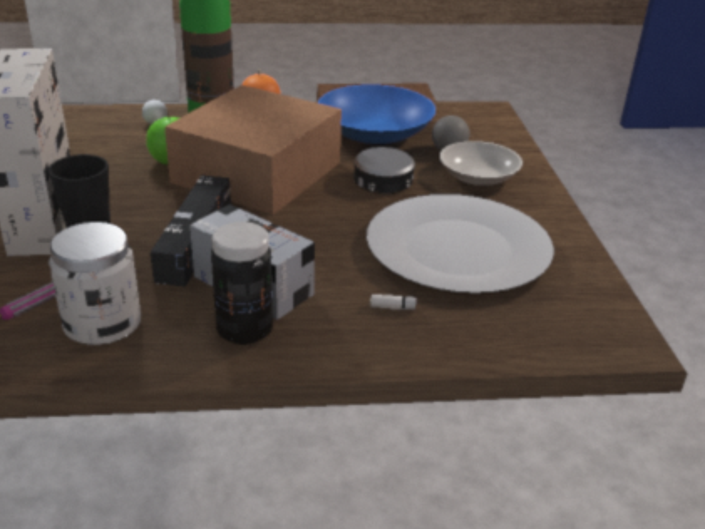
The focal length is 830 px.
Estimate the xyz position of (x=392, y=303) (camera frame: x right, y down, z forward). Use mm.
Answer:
(45, 44, 927)

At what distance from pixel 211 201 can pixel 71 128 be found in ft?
1.332

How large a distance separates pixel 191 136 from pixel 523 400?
3.978 ft

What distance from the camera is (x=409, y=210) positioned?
1.103 metres

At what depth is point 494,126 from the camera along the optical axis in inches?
54.02

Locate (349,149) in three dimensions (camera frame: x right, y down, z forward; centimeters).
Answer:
(-0.6, -17.6, 127.9)

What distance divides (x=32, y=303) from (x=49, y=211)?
0.126m

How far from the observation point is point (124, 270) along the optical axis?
0.832 metres

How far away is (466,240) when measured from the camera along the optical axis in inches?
41.69

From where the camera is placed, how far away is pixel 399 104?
1377mm

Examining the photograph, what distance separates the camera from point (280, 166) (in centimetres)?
108.2

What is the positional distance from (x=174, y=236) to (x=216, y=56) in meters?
0.420

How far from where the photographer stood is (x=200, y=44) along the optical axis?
125.8 centimetres

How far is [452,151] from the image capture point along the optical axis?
4.061ft

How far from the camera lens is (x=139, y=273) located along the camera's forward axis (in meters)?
0.975

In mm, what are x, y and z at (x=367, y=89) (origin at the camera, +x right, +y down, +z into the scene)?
(24, -290, 1387)
